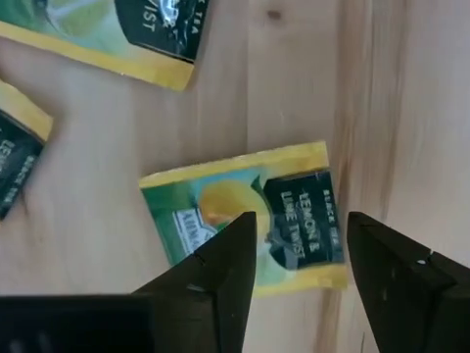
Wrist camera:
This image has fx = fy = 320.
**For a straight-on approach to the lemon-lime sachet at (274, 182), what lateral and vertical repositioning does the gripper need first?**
Go 12 mm left and 9 mm up.

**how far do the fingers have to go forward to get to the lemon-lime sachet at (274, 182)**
That'd be 22 mm.

